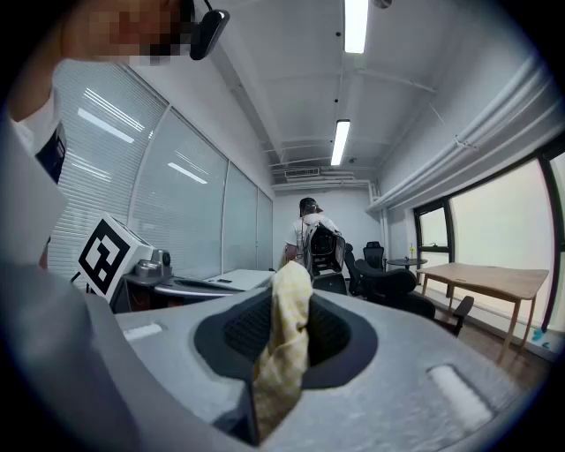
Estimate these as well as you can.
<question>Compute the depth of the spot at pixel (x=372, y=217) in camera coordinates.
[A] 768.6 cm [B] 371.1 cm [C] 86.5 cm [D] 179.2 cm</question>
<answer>[B] 371.1 cm</answer>
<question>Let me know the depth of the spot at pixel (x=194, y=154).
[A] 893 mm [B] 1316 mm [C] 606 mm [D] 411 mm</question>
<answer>[B] 1316 mm</answer>
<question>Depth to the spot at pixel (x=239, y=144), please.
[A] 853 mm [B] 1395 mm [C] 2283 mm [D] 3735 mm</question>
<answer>[C] 2283 mm</answer>
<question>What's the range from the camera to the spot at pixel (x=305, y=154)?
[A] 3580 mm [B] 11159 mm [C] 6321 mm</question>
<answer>[A] 3580 mm</answer>
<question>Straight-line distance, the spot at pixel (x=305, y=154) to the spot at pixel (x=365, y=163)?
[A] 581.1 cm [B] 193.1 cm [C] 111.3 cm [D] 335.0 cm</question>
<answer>[B] 193.1 cm</answer>
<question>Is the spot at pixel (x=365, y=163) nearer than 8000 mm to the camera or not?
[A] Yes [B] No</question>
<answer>[A] Yes</answer>
